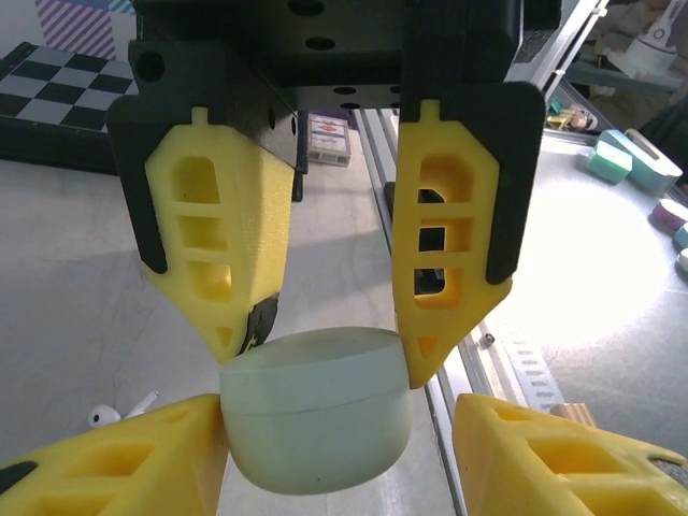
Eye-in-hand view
Which object lies further away from the lens, the white earbud at <105, 413> or the closed mint-green charging case at <317, 420>?
Answer:
The farther one is the white earbud.
Is point <430, 311> nearer to the camera than point <429, 423>, or the other way round?
Answer:
Point <430, 311> is closest.
How far away from the viewer does point <386, 125> sit?
Answer:
66.6 cm, roughly.
which of point <500, 274> and point <321, 300> does the camera see from farther away
Answer:
Farther: point <321, 300>
Of the two, point <73, 19> and point <378, 342>, which one is farther back?
Answer:
Point <73, 19>, by depth.
